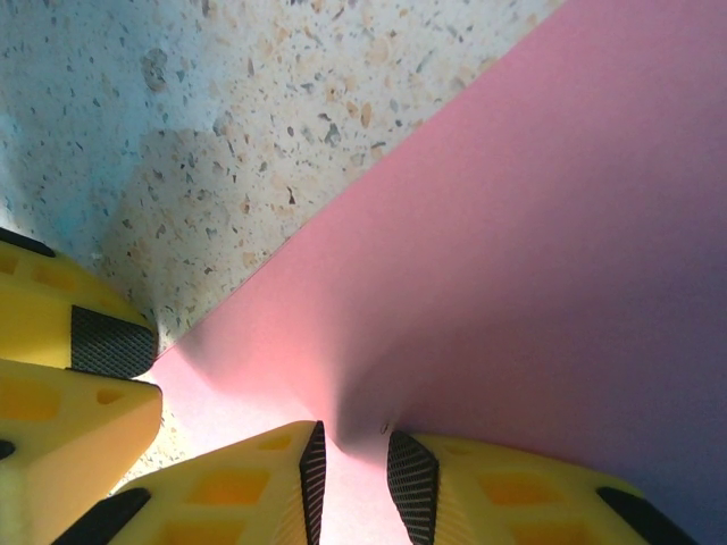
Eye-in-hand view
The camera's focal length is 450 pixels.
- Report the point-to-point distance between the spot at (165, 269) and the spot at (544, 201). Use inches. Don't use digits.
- four inches
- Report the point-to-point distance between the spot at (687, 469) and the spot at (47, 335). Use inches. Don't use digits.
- five inches
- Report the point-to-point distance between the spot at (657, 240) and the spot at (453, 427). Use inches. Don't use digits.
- two inches
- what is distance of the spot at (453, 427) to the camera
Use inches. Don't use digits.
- three inches
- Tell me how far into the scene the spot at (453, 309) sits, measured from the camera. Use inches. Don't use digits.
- three inches
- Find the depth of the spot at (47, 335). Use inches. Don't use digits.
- four inches
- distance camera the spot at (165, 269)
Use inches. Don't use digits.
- four inches
